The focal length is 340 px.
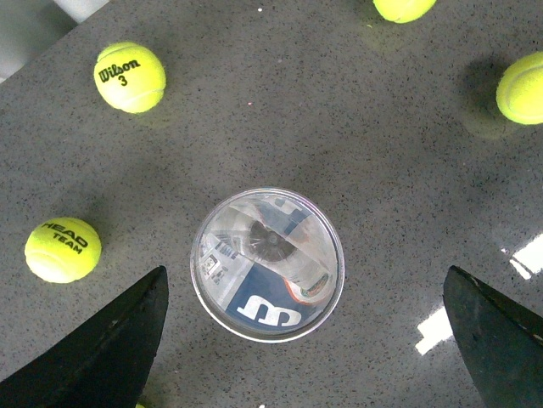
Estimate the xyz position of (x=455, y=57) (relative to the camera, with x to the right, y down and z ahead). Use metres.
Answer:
(0.201, -0.166, 0.367)

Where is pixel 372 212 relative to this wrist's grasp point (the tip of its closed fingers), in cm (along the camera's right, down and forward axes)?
(10.0, -1.7, 26.1)

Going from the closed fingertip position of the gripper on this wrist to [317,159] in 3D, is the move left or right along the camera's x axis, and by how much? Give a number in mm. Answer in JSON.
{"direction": "right", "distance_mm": 42}

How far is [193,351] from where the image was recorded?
361mm

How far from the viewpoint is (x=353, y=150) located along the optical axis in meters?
0.366

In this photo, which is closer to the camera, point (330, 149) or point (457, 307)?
point (457, 307)

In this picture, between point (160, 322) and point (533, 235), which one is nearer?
point (160, 322)

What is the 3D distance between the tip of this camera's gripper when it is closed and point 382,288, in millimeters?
288

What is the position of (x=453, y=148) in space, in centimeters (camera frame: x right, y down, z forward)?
(19.7, -6.5, 36.3)

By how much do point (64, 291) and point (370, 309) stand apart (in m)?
0.333

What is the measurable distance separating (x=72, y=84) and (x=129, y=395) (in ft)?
1.319

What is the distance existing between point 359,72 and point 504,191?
202mm

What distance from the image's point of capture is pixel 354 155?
0.366m

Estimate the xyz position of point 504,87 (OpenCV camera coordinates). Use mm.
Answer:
(226, -117, 325)

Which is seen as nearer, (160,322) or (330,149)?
(160,322)

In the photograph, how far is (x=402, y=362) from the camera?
35.8cm

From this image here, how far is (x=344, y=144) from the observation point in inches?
14.45

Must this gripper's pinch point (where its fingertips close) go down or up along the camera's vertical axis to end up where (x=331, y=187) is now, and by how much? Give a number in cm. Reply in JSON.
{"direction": "up", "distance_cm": 4.5}

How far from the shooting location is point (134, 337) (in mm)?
79

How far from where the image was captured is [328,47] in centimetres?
37.3

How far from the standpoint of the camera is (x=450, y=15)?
369 millimetres

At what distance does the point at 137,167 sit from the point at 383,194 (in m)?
0.270

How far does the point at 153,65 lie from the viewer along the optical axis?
332mm

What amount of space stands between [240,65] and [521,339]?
0.367m

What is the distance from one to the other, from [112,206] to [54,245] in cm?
7.3
